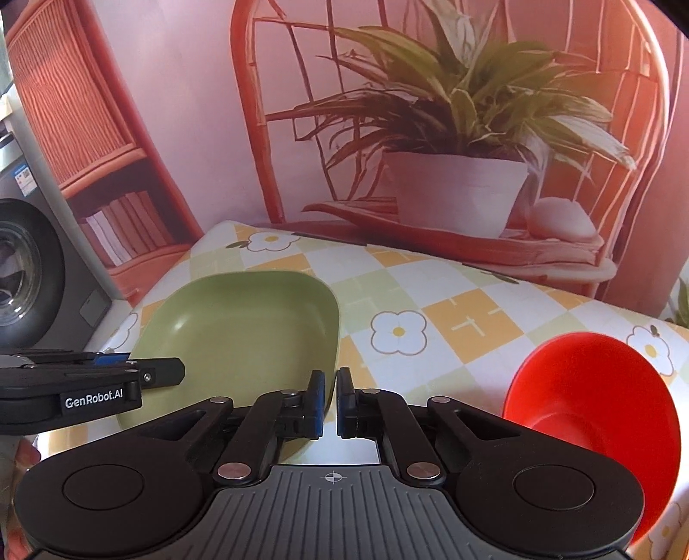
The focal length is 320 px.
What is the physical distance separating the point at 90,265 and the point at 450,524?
1364 millimetres

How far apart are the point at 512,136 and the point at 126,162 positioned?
1.423 feet

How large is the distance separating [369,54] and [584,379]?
27.3 cm

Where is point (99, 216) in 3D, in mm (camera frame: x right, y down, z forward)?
(-344, -126, 381)

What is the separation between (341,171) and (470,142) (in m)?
0.131

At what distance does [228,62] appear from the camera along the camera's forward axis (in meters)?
0.218

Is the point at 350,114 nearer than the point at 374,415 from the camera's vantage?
No

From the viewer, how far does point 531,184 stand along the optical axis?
25.1 cm

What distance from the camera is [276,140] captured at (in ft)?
0.940

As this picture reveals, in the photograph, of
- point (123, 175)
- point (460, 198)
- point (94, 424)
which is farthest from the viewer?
point (123, 175)

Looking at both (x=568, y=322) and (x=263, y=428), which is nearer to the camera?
(x=263, y=428)

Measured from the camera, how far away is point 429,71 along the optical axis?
19.9cm

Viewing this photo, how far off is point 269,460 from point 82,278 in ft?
4.172

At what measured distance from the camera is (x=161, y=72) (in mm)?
226

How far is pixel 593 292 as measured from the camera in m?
0.295

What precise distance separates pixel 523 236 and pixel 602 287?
0.139 m

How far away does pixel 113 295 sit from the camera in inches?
44.42

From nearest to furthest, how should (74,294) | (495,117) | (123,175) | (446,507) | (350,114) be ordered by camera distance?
(446,507), (495,117), (350,114), (123,175), (74,294)

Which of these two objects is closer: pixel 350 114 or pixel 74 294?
pixel 350 114

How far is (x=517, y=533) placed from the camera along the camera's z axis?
35 mm

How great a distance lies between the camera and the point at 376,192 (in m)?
0.317

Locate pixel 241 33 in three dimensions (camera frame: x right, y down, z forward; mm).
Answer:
(-74, -224, 193)

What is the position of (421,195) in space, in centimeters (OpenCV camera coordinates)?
(9.2, -10.5, 30.1)
